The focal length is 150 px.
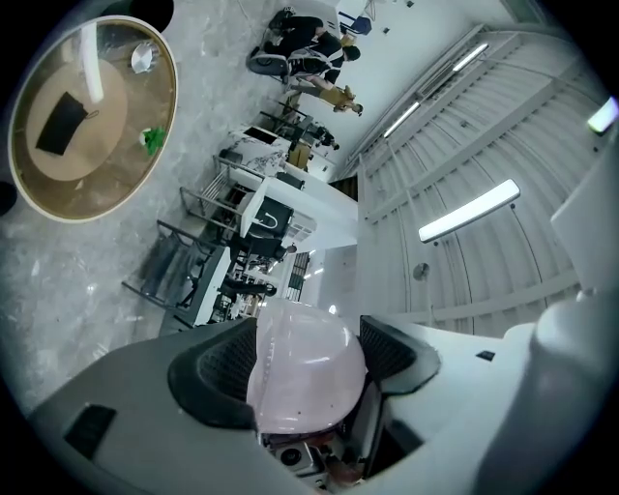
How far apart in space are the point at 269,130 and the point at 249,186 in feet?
6.02

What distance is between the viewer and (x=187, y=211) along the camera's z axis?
4.803 feet

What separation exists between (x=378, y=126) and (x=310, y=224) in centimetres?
368.3

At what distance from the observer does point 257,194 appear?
157.9 cm

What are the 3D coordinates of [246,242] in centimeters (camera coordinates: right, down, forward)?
(-84.3, -5.6, 180.7)

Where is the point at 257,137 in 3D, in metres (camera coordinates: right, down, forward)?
(-0.733, -1.496, 1.677)

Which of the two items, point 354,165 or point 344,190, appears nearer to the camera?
point 344,190

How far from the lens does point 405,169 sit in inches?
99.98

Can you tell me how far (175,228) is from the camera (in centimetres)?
107.0

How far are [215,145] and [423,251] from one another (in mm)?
3020

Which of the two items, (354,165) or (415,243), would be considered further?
(354,165)

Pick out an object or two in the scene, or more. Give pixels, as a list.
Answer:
- pale pink dome-shaped cap (305, 372)

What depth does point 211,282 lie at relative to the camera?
1076mm

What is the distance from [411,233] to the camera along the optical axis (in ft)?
6.58

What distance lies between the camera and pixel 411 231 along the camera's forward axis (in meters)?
2.02

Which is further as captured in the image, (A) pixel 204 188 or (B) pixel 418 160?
(B) pixel 418 160

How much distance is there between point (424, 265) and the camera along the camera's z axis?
1304 mm

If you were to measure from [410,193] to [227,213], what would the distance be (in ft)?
9.62
